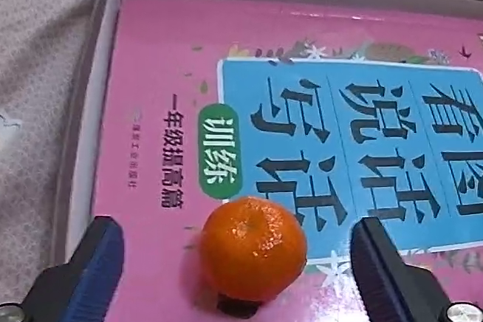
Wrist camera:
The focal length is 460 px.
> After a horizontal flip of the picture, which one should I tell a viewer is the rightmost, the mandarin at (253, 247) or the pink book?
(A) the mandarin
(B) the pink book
B
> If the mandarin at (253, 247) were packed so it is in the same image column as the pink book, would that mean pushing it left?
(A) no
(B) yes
B
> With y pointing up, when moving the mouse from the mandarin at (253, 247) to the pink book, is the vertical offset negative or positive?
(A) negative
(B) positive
B
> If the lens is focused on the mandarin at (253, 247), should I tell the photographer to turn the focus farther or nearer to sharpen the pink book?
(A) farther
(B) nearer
A
